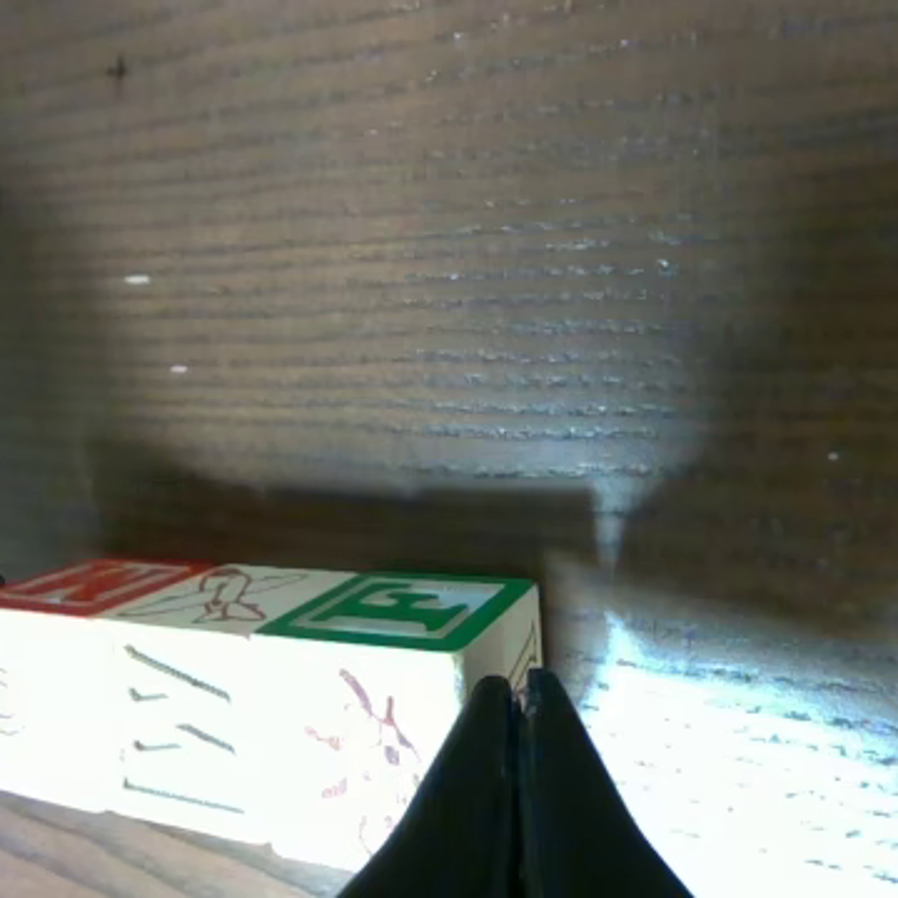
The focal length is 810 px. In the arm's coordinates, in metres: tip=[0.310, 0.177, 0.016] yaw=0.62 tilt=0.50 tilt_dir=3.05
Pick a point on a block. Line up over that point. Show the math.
Block: at (223, 699)
Spot straight below the gripper: (565, 665)
Gap right in the picture ≈ -0.036 m
Gap up in the picture ≈ 0.001 m
Picture right, in the arm's axes = (cos(yaw), sin(yaw)) = (cos(0.62), sin(0.62)) = (0.814, 0.581)
Picture up, in the arm's axes = (-sin(yaw), cos(yaw)) = (-0.581, 0.814)
Move = gap right × picture right + gap up × picture up = -0.036 × (0.814, 0.581) + 0.001 × (-0.581, 0.814) = (-0.030, -0.020) m
Goal = tip + move = (0.310, 0.177) + (-0.030, -0.020) = (0.280, 0.157) m
Distance to move = √((-0.030)² + (-0.020)²) = 0.036 m
Lined up to begin with (within 0.02 m)? 0.036 ≥ 0.02, so no
